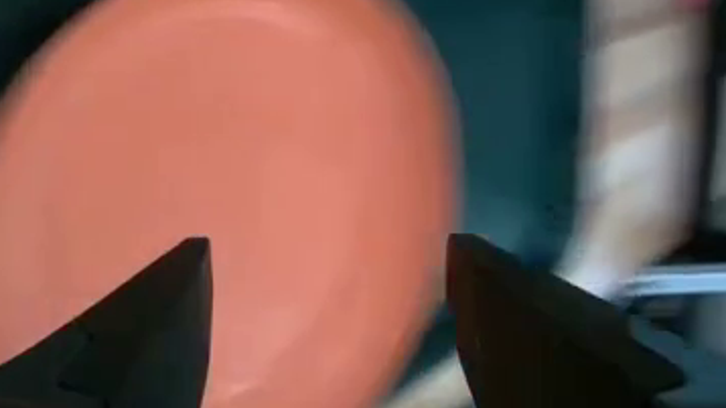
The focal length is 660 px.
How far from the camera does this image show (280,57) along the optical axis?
0.300 meters

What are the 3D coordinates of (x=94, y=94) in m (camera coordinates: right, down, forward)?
(-0.104, -0.042, 0.241)

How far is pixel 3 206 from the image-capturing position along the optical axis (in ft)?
0.744

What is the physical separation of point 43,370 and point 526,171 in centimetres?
48.0

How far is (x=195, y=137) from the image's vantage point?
0.940ft

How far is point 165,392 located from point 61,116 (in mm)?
190

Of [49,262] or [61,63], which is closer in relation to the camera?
[61,63]

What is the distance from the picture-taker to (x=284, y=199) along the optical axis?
0.334 m

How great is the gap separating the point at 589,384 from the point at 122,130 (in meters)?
0.228

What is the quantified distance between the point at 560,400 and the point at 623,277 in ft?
2.161

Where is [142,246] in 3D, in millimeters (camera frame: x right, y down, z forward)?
(-97, 19, 281)

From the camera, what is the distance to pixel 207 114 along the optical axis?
287mm

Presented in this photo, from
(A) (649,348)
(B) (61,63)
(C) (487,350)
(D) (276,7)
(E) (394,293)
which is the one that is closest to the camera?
(A) (649,348)

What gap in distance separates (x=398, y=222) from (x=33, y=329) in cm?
19.9

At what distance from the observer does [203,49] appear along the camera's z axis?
271mm

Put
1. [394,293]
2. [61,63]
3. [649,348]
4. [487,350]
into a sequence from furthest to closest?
1. [394,293]
2. [61,63]
3. [487,350]
4. [649,348]

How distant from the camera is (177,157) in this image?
28.2cm

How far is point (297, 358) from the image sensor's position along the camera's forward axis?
1.191 feet

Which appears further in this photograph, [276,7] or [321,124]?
[321,124]

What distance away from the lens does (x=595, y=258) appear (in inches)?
25.18

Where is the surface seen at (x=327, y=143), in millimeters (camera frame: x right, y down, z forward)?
(-19, -32, 340)

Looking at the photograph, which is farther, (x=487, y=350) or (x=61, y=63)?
(x=61, y=63)
